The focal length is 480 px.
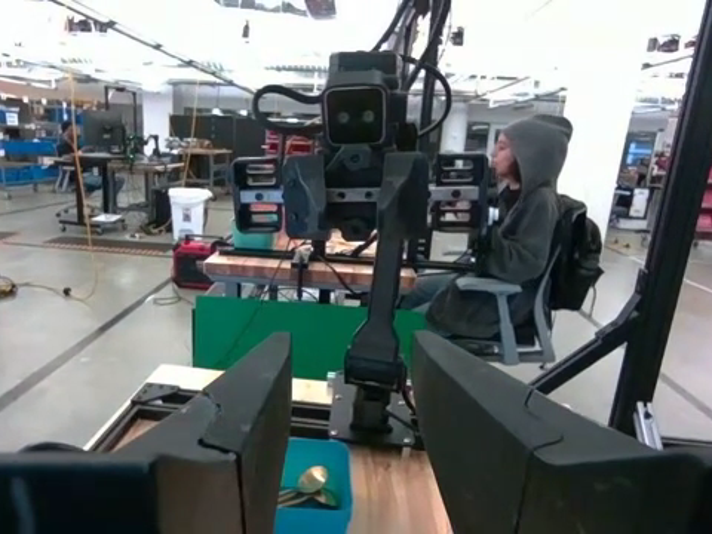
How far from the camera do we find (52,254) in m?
4.79

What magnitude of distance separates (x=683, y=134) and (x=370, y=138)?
1.545ft

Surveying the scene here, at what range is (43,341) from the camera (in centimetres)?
294.0

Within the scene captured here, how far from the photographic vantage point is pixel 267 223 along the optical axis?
377mm

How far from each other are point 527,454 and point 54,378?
304.7cm

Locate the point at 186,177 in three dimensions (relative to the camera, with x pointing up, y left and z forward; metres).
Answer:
(1.040, 1.972, 5.415)

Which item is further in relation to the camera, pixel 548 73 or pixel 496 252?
pixel 548 73

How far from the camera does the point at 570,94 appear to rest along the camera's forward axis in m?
4.98

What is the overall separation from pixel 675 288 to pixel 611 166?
4929 mm

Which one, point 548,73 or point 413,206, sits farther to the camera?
point 548,73

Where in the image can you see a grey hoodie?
[519,223]

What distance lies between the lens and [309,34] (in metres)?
5.04

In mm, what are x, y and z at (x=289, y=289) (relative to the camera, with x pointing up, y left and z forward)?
(-89, 259, 1848)

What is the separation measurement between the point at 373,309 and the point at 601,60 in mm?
5191

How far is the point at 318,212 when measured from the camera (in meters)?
0.31

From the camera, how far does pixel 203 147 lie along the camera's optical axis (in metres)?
5.42

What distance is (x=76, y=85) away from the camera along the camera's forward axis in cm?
514.5

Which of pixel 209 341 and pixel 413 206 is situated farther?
pixel 209 341
